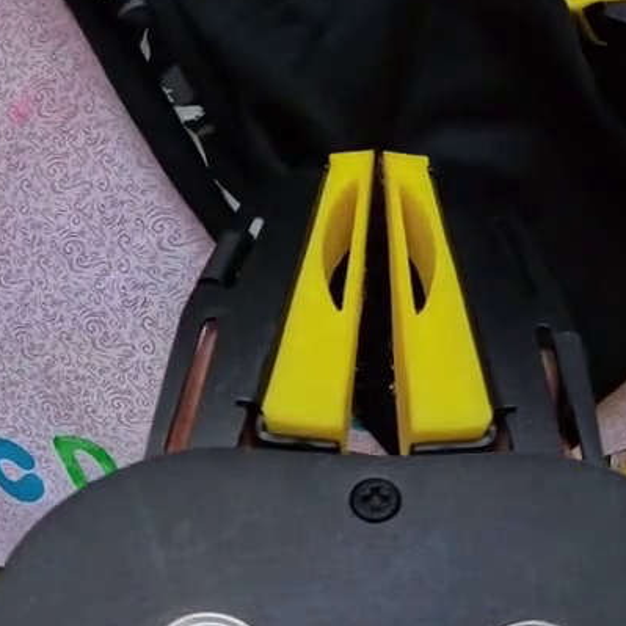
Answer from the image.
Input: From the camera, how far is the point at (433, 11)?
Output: 13.4 cm
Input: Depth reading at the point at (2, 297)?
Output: 19.3 cm
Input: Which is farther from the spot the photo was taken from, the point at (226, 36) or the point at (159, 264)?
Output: The point at (159, 264)
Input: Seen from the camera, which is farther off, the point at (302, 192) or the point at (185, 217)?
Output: The point at (185, 217)
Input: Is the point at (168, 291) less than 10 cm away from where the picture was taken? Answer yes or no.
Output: No
